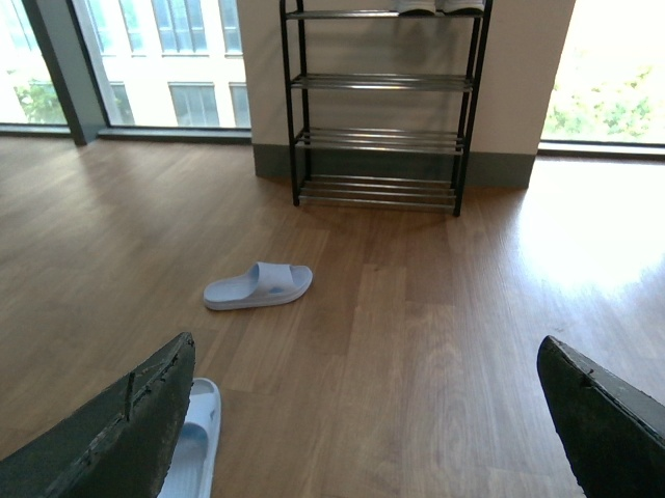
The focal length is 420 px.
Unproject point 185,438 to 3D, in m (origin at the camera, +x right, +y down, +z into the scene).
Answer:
(-0.216, 0.271, 0.602)

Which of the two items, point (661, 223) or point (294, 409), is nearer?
point (294, 409)

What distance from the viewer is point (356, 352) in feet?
2.558

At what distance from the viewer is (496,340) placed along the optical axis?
80.4 cm

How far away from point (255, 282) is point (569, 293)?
70.8 centimetres

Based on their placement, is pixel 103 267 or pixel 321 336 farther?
pixel 103 267

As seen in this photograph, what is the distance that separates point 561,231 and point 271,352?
89.6 cm

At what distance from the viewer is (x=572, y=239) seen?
3.726 feet

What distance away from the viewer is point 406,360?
2.500ft

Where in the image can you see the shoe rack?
(380, 82)

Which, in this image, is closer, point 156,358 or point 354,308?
point 156,358

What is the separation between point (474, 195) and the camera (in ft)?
4.517

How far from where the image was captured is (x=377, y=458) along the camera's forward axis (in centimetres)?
60.6

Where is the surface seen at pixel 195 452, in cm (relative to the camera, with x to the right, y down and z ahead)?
(-19.4, 28.3, 58.3)

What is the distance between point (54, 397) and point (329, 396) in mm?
465

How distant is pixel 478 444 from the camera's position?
0.621 metres

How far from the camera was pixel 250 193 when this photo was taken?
138.5 cm

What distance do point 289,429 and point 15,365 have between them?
52.6 centimetres
